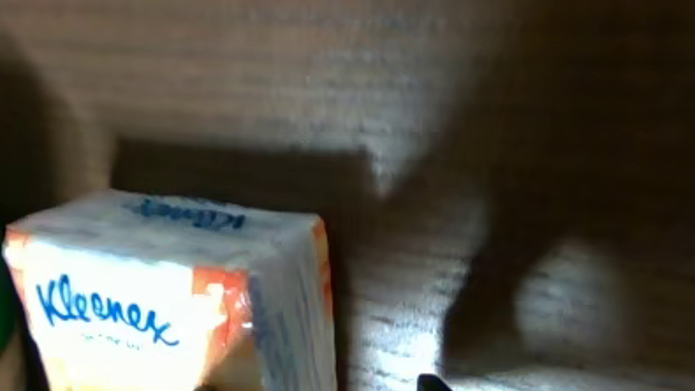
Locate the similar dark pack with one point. No similar dark pack in view, so I can't say.
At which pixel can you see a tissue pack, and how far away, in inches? (178,321), 3 inches
